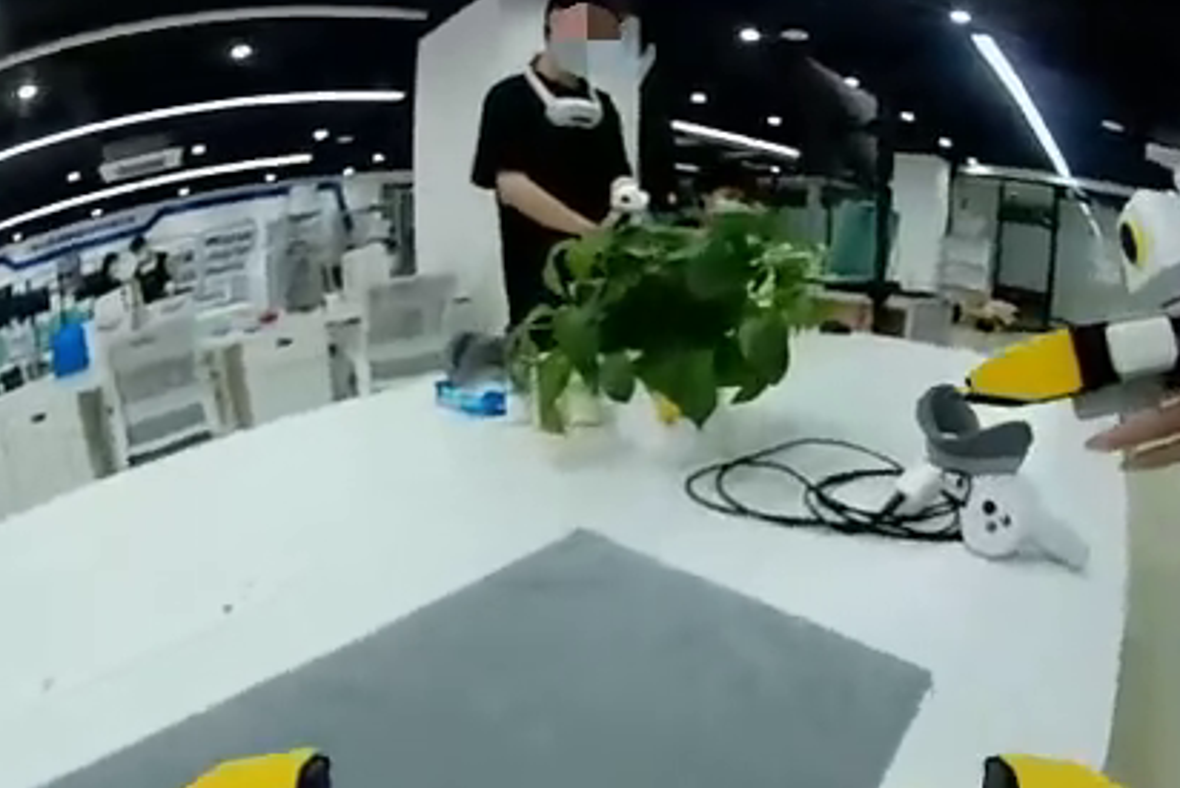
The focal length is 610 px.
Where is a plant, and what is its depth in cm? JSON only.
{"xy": [685, 313], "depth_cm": 63.4}
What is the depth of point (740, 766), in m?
0.313
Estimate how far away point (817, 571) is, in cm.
50.5
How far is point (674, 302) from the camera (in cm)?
63.1
